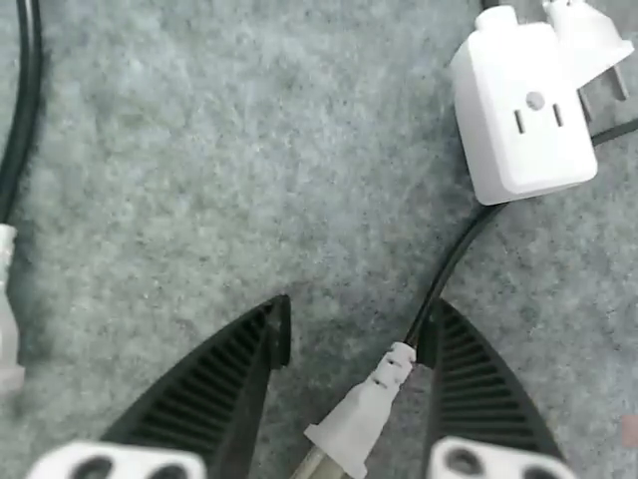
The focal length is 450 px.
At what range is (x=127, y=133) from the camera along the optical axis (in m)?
0.123

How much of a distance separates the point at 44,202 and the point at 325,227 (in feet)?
0.247

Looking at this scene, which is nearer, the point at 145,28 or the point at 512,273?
the point at 145,28

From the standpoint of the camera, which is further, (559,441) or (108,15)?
(559,441)

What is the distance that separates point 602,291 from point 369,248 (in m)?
0.089

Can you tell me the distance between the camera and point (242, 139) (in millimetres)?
130

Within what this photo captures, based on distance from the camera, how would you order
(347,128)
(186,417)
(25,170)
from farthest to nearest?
(347,128) > (25,170) > (186,417)

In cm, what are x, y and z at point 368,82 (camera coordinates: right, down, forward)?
(1.2, -4.9, 14.1)

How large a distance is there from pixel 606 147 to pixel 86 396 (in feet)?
0.611

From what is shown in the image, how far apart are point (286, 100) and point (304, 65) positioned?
0.041 ft

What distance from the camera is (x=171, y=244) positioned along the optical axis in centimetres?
12.4

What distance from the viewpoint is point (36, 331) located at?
115mm

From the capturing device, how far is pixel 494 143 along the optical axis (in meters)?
0.127

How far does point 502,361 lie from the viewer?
0.101 metres

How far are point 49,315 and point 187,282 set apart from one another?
0.035 m

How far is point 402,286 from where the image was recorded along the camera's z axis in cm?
14.1

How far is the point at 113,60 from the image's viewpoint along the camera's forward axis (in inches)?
4.83

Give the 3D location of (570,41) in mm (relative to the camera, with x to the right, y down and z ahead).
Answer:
(72, -59, 135)

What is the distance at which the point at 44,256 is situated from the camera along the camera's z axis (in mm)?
116

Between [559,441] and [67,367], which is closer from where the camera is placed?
[67,367]

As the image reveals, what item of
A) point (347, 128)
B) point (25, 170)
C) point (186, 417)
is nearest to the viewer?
point (186, 417)

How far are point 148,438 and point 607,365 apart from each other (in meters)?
0.153

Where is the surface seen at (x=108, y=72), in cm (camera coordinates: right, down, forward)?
(-6.0, -4.5, 12.2)
